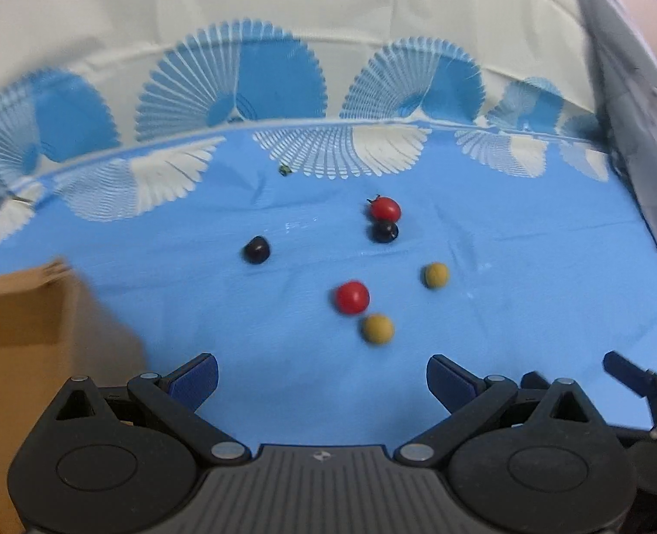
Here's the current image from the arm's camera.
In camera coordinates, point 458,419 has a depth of 7 cm.
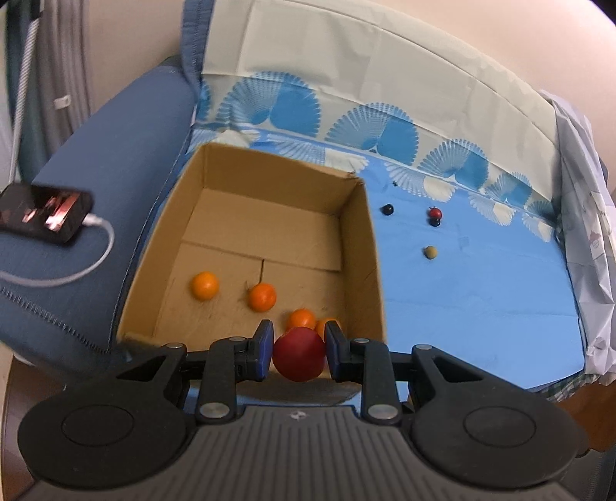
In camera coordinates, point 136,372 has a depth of 8 cm.
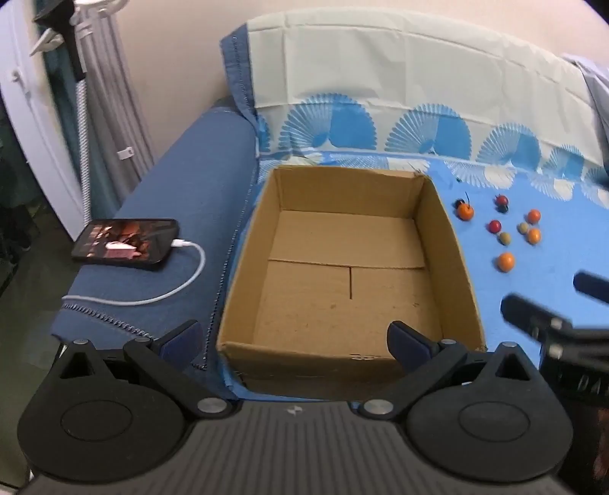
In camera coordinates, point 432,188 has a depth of 44 cm.
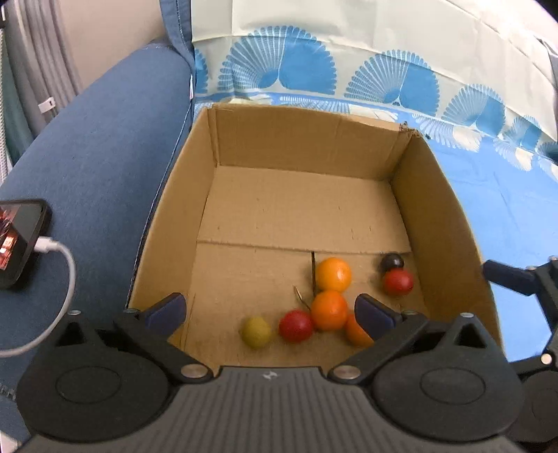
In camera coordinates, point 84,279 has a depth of 17 cm.
